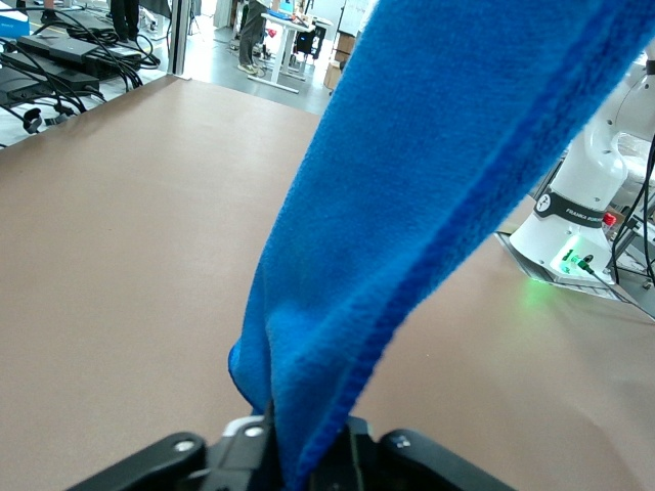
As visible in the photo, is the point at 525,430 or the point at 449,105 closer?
the point at 449,105

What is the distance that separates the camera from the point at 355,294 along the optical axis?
10.6 cm

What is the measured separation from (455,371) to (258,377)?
1.285ft

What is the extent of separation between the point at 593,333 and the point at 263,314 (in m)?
0.70

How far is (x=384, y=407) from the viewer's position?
408 mm

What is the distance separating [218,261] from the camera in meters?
0.54

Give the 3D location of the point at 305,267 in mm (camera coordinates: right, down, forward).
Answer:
(-8, 6, 127)

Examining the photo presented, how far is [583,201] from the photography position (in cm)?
75.0

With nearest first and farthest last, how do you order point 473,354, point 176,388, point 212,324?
1. point 176,388
2. point 212,324
3. point 473,354

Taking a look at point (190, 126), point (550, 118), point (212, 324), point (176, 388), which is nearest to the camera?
point (550, 118)

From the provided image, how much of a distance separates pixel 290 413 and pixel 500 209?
77mm

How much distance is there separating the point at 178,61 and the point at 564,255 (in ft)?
4.04

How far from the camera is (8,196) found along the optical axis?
525mm

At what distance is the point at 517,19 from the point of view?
0.08m

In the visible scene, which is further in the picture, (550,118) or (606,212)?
(606,212)

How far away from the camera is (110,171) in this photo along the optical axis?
656mm

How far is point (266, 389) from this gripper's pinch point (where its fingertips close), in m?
0.03

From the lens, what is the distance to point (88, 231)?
510mm

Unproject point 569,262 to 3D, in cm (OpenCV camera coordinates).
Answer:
(47.8, 2.5, 78.8)

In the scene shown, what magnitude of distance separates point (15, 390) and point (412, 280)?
370mm

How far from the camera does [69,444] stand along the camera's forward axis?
296 millimetres

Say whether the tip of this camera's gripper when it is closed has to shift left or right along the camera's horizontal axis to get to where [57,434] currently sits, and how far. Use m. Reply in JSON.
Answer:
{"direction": "left", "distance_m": 0.197}

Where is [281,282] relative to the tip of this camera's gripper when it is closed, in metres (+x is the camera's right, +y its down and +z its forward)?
(-0.006, -0.051, -0.028)

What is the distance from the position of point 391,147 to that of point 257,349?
0.10 meters

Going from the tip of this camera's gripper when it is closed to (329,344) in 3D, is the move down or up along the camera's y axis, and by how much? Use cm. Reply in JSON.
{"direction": "up", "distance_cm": 3.8}

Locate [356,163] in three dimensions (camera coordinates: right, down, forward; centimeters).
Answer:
(0.7, -2.5, 11.3)
